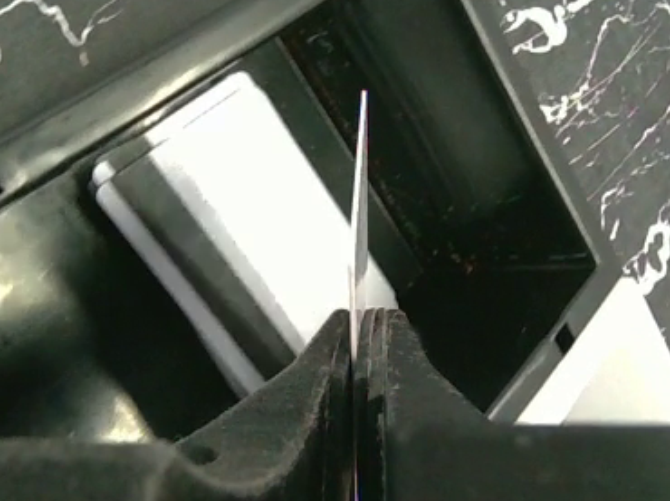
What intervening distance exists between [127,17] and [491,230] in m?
0.12

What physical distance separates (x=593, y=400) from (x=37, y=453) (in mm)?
229

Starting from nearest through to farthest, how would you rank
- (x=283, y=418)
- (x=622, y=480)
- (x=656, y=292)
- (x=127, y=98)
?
(x=622, y=480) < (x=283, y=418) < (x=127, y=98) < (x=656, y=292)

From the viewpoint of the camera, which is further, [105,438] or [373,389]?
[105,438]

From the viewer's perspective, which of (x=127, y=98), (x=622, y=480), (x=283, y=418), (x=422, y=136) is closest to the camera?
(x=622, y=480)

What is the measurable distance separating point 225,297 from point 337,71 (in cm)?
7.8

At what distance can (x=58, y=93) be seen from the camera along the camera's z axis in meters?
0.20

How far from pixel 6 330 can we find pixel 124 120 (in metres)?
0.09

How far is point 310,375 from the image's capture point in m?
0.10

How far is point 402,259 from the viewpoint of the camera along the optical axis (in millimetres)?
251

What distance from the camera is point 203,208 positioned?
0.20 metres

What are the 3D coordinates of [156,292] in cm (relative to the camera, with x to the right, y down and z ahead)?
(-5.0, 1.2, 20.5)

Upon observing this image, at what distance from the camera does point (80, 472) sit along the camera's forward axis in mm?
34

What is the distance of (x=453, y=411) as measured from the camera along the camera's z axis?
0.09 metres

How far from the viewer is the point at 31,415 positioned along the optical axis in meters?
0.19

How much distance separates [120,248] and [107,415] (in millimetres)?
45

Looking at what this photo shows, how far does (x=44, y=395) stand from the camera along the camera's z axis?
189 mm

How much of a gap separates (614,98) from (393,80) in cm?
17.5

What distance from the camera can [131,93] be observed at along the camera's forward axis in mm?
127

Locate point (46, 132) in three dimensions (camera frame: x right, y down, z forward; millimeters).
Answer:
(-47, -19, 120)

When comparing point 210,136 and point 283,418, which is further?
point 210,136

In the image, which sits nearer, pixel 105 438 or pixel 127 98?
pixel 127 98

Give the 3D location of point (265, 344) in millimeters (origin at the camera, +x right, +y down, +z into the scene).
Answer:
(-19, 27, 205)
